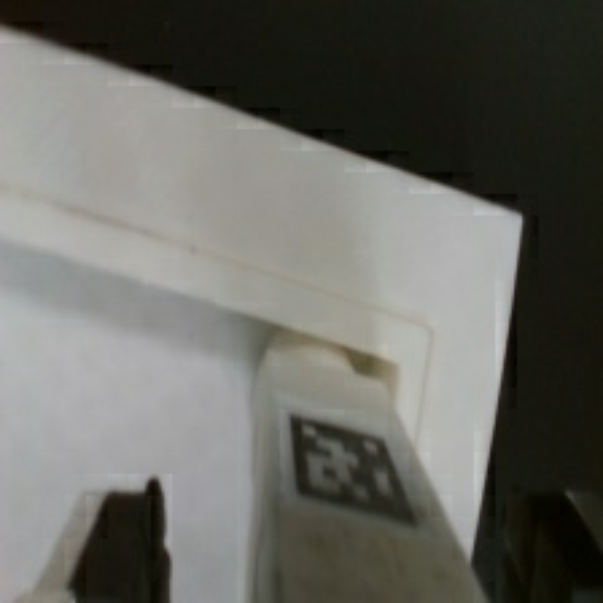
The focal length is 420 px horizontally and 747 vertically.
**Question:** Estimate the extra distance from the camera to the point at (141, 313) compared with the point at (208, 208).
[1] 0.8 centimeters
[2] 1.5 centimeters
[3] 0.5 centimeters
[4] 2.6 centimeters
**Answer:** 4

**Question:** Are the camera and the point at (418, 262) more than 20 centimeters apart?
[1] No
[2] Yes
**Answer:** 1

**Question:** Between the point at (160, 337) and the point at (141, 106), what's closest to the camera?
[1] the point at (160, 337)
[2] the point at (141, 106)
**Answer:** 2

**Question:** Checking: how far is the point at (453, 39) from my camera right now?
[1] 5.9 centimeters
[2] 2.7 centimeters
[3] 12.9 centimeters
**Answer:** 3

**Question:** How much distance separates the camera from the point at (464, 149)?
[1] 22.5 centimeters
[2] 13.3 centimeters
[3] 7.8 centimeters
**Answer:** 2

**Question:** how far is the point at (418, 262) from the point at (141, 313) in real life
[1] 17.4 centimeters
[2] 11.9 centimeters
[3] 8.1 centimeters
**Answer:** 3

